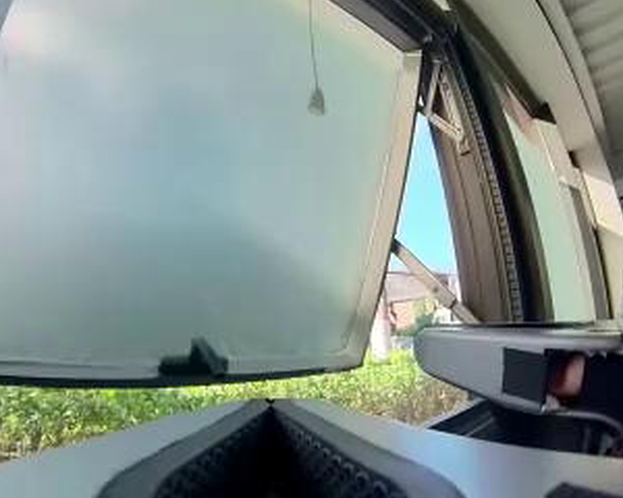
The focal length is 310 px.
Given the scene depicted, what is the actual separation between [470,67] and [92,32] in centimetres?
70.1

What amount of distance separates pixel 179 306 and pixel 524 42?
2.046m

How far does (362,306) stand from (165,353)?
436mm

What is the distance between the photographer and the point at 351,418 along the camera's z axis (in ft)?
0.307

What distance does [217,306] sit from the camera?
1.686 ft

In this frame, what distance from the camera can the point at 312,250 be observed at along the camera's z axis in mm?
620

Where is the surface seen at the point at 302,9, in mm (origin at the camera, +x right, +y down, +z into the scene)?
(-5, -459, 516)

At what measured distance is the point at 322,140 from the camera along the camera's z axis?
0.594m

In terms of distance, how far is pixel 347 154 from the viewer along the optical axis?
0.636 meters

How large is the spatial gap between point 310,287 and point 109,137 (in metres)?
0.450

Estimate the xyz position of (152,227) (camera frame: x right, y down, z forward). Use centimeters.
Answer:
(-23.7, -3.3, 43.0)

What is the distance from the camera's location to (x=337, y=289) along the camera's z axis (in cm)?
67.6

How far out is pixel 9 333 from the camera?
1.036 ft

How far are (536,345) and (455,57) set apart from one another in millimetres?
706

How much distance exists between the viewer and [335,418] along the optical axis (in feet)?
0.307

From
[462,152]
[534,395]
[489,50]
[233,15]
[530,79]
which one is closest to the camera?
[534,395]

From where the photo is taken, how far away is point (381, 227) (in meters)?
0.700

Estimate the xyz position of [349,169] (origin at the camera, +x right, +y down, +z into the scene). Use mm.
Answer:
(81, -166, 644)

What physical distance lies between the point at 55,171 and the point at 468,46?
0.822 m

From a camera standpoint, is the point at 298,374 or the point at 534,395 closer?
the point at 534,395

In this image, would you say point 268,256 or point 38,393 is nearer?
point 268,256

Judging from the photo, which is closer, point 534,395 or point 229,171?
point 534,395

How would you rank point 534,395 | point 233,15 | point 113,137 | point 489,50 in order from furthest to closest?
point 489,50, point 233,15, point 113,137, point 534,395
